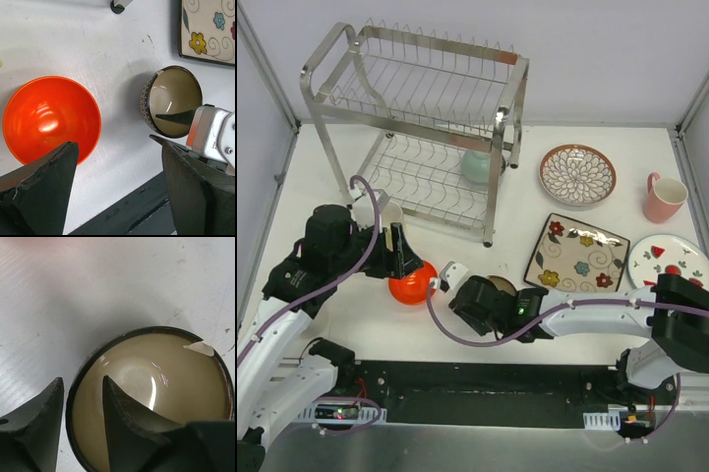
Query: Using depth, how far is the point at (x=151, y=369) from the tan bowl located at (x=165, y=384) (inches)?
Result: 0.7 inches
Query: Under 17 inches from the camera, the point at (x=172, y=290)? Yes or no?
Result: yes
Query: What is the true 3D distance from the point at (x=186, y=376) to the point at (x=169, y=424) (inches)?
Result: 3.8 inches
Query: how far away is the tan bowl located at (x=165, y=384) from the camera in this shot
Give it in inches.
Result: 6.9 inches
